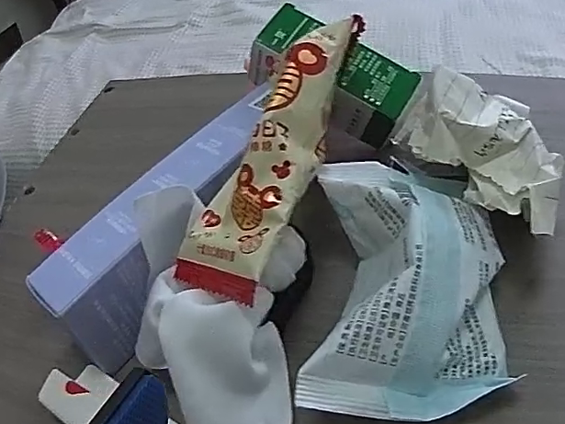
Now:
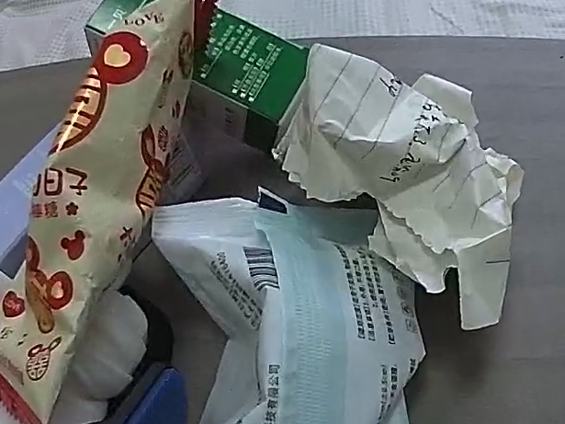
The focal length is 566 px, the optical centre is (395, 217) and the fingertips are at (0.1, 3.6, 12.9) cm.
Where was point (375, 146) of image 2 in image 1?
[474, 129]
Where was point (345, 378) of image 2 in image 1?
[459, 264]
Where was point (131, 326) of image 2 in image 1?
[297, 240]
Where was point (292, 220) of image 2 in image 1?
[414, 178]
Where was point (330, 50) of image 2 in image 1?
[444, 69]
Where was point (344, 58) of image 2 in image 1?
[454, 74]
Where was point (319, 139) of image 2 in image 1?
[439, 122]
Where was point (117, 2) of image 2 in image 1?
[276, 26]
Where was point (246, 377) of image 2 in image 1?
[389, 264]
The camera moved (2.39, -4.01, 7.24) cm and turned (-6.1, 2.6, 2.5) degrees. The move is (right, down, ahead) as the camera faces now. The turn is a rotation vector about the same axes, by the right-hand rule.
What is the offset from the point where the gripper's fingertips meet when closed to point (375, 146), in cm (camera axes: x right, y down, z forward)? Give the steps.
Same point in image 1: (474, 129)
Lens distortion: small
Corrected for the turn = (474, 129) rotated by (6.1, -2.6, -2.5) degrees = (444, 64)
Parallax in y = 64 - 146 = -82 px
Pixels from centre = 64 - 217 = -153 px
Depth = (focal length * move down - pixels from centre * move ahead) / parallax = (566 * (-4.01) - (-153) * 7.24) / (-82) = (-2269.66 - (-1107.72)) / (-82) = -1161.94 / (-82) = 14.2 cm
Right of the camera = (x - centre x) * depth / focal length = (375 - 395) * 14.2 / 566 = -0.5 cm
Down from the camera = (y - centre y) * depth / focal length = (146 - 217) * 14.2 / 566 = -1.8 cm
From the fingertips = (right, down, depth) - fingertips = (-0.5, -1.8, 14.2) - (0.1, 3.6, 12.9) = (-0.6, -5.4, 1.3) cm
Between the fingers? no
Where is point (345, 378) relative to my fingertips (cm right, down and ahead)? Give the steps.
Same point in image 1: (459, 264)
Lens distortion: small
Corrected for the turn = (459, 264) rotated by (6.1, -2.6, -2.5) degrees = (434, 201)
Parallax in y = 201 - 378 = -177 px
Pixels from centre = 201 - 217 = -16 px
Depth = (focal length * move down - pixels from centre * move ahead) / parallax = (566 * (-4.01) - (-16) * 7.24) / (-177) = (-2269.66 - (-115.84)) / (-177) = -2153.82 / (-177) = 12.2 cm
Right of the camera ≈ -1.1 cm
Down from the camera ≈ 3.6 cm
From the fingertips = (right, down, depth) - fingertips = (-1.1, 3.6, 12.2) - (0.1, 3.6, 12.9) = (-1.2, 0.0, -0.7) cm
Between the fingers? yes
